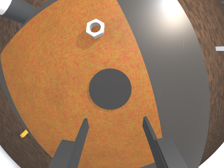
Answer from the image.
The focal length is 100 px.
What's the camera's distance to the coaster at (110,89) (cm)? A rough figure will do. ~20 cm
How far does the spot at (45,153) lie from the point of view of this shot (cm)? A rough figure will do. ~115 cm
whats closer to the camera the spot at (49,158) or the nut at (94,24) The nut at (94,24)
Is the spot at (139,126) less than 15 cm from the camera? No
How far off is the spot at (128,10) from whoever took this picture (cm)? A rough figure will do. ~17 cm
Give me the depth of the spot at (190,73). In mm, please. ~197 mm
